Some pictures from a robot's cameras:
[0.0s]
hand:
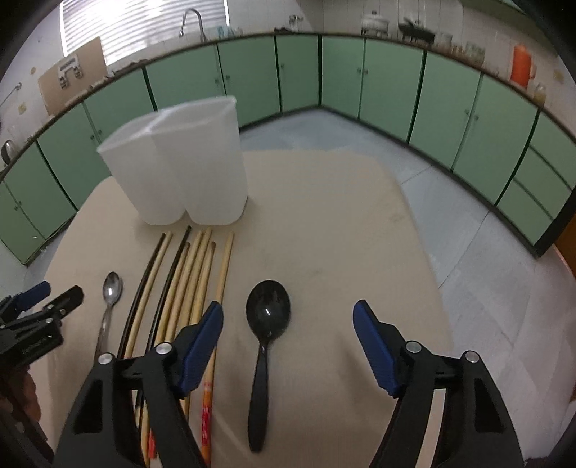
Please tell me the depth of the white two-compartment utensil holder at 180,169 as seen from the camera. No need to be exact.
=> roughly 18 cm
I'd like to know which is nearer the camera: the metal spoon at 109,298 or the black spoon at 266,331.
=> the black spoon
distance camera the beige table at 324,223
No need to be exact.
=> roughly 23 cm
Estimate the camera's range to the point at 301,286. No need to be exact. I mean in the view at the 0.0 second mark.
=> roughly 19 cm
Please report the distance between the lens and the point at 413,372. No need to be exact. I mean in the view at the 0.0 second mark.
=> roughly 6 cm
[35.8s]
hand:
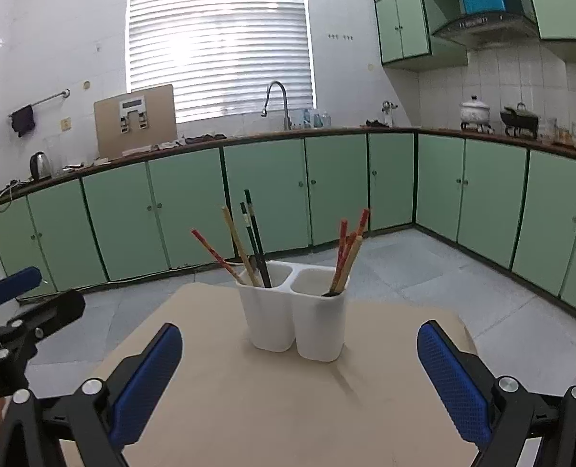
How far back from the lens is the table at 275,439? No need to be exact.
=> roughly 28 cm
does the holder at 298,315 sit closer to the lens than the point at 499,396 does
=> nope
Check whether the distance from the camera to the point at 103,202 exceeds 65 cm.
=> yep
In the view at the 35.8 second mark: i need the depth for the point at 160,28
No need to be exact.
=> roughly 164 cm
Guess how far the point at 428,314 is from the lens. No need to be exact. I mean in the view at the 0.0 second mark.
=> roughly 16 cm
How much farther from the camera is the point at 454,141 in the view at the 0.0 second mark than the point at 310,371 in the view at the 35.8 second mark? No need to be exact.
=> 56 cm
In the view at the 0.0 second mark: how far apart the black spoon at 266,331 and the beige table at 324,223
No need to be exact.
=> roughly 13 cm
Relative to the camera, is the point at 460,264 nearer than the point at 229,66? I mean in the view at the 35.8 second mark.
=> yep
